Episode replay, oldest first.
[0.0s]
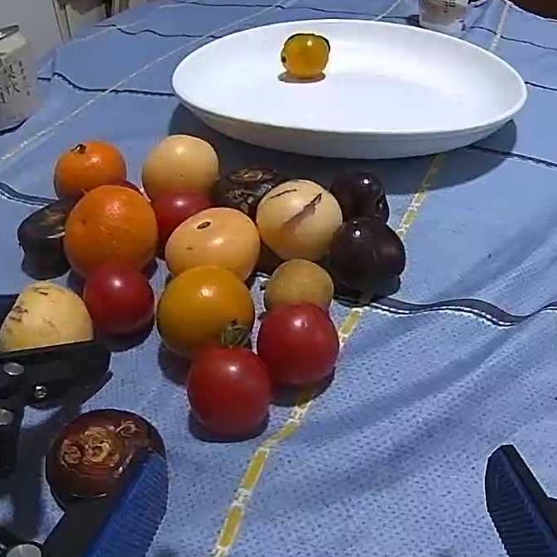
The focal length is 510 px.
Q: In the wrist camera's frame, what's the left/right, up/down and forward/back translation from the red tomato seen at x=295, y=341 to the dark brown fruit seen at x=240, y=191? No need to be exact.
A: left by 3 centimeters; up by 7 centimeters; forward by 7 centimeters
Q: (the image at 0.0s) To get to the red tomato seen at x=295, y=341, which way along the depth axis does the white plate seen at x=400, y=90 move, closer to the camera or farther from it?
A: closer
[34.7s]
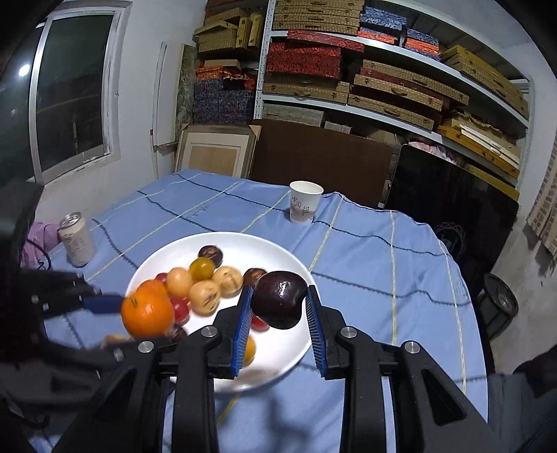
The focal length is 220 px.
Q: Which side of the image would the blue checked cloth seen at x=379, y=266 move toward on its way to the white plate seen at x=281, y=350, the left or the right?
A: left
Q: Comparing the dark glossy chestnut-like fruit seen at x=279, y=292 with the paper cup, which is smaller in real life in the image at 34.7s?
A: the dark glossy chestnut-like fruit
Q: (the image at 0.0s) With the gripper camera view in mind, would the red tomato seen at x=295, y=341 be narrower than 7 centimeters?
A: yes
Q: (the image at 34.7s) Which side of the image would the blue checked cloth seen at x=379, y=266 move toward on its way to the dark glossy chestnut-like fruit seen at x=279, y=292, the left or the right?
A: left
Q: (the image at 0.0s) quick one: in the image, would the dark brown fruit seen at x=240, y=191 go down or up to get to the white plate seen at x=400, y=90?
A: up
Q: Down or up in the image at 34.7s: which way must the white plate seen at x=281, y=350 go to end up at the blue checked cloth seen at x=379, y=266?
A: up
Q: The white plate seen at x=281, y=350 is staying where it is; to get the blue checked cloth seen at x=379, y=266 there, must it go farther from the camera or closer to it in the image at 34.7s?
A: closer
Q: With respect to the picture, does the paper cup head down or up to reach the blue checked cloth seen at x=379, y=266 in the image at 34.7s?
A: down
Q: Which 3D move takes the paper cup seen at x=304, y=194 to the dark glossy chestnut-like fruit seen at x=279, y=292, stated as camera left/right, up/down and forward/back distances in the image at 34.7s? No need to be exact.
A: left by 5 centimeters; down by 12 centimeters; back by 32 centimeters
